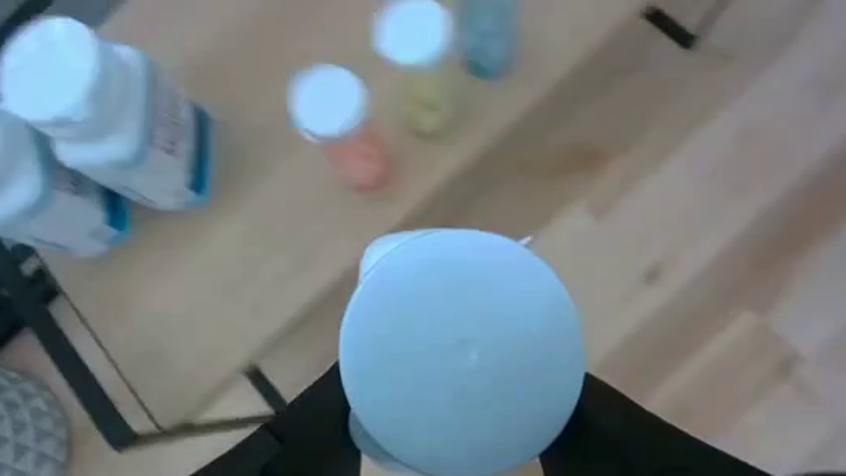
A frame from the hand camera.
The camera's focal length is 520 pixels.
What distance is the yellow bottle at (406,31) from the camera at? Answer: Somewhere near 18.1 centimeters.
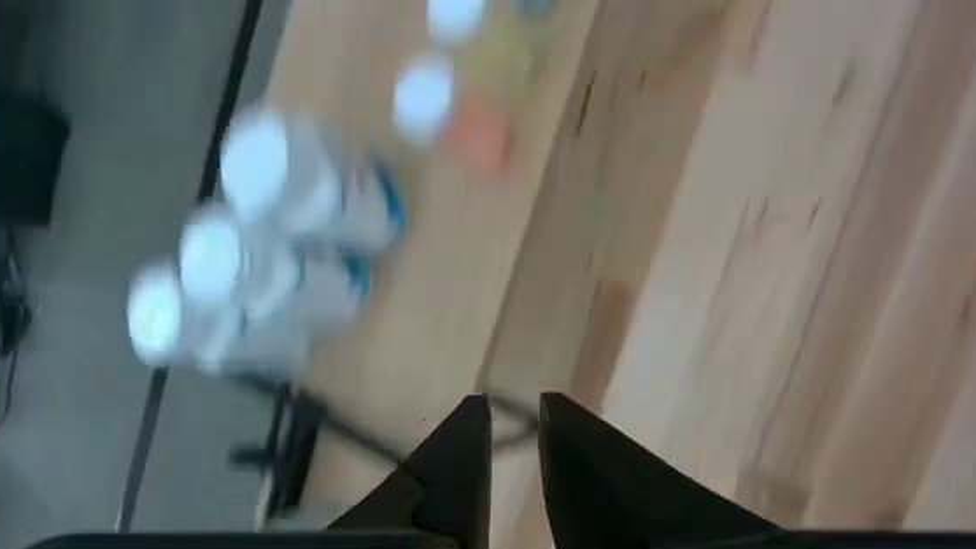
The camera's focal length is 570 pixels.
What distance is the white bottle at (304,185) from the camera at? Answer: Somewhere near 23.8 centimeters.
